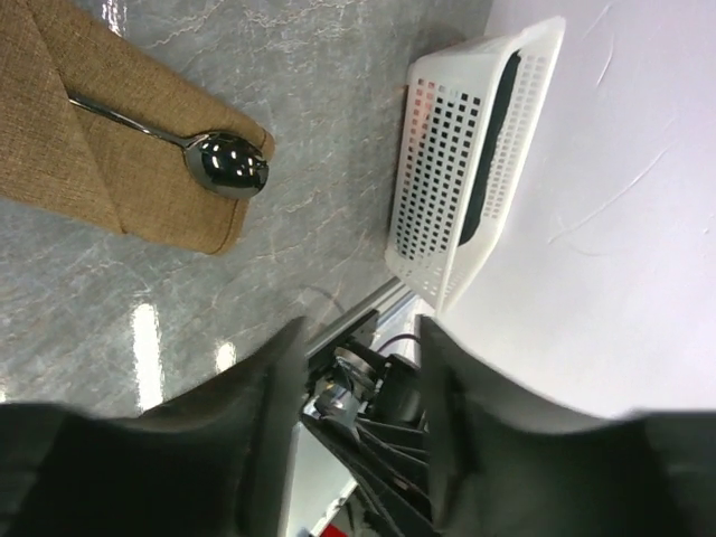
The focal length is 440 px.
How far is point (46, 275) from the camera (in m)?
0.219
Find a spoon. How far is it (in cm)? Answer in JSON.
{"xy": [222, 161], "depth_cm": 24.9}
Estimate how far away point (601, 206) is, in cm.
64.4
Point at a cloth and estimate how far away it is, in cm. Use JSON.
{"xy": [78, 165], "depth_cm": 18.3}
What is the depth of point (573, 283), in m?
0.711
